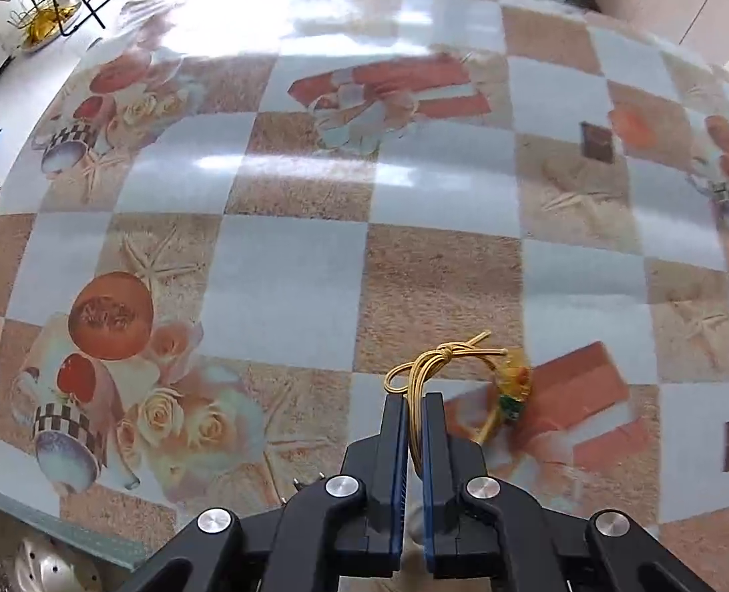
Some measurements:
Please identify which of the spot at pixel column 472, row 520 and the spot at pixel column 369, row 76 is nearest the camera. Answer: the spot at pixel column 472, row 520
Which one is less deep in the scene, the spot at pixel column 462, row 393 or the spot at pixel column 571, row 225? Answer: the spot at pixel column 462, row 393
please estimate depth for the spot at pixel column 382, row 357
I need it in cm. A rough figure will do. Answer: 13 cm
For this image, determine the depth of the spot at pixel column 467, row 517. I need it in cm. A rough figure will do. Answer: 7 cm
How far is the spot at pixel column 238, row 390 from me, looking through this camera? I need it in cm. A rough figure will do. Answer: 12 cm
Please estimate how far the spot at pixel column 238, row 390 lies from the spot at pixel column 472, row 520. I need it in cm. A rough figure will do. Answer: 8 cm
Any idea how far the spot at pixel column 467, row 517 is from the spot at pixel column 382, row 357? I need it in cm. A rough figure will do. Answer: 6 cm
